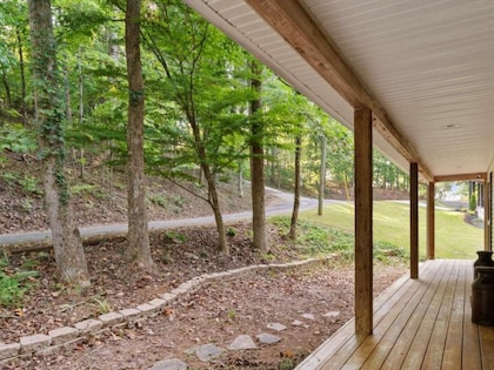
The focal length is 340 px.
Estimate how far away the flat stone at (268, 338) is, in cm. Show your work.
Endpoints: (255, 336), (280, 340)
Real size: about 29.4 cm
Apparent size = sqrt((280 - 255)^2 + (340 - 336)^2) = 25 px
Distance = focal length * real size / apparent size = 340 * 29.4 / 25 = 399.8 cm
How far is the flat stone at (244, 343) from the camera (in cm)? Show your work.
Endpoints: (227, 347), (256, 344)
Real size: about 32.2 cm
Apparent size = sqrt((256 - 227)^2 + (347 - 344)^2) = 29 px
Distance = focal length * real size / apparent size = 340 * 32.2 / 29 = 377.5 cm
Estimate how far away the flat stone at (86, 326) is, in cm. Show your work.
Endpoints: (75, 328), (102, 323)
Real size: about 29.9 cm
Apparent size = sqrt((102 - 75)^2 + (328 - 323)^2) = 27 px
Distance = focal length * real size / apparent size = 340 * 29.9 / 27 = 376.5 cm
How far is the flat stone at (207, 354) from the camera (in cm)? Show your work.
Endpoints: (197, 357), (222, 347)
Real size: about 28.3 cm
Apparent size = sqrt((222 - 197)^2 + (357 - 347)^2) = 27 px
Distance = focal length * real size / apparent size = 340 * 28.3 / 27 = 356.4 cm
